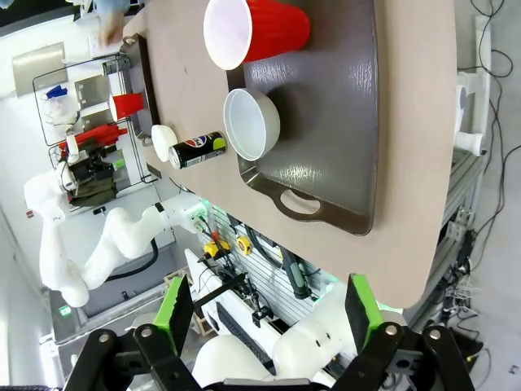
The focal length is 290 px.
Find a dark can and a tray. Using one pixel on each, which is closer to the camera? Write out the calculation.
Dark can: pixel (198, 150), depth ≈ 57.9 cm
Tray: pixel (321, 87), depth ≈ 36.3 cm
Compare the depths: 36.3 < 57.9
Closer to the camera: tray
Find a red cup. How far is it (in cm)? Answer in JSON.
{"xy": [232, 28], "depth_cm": 30.5}
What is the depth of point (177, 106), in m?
0.745
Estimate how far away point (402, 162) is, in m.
0.314
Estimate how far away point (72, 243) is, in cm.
379.8
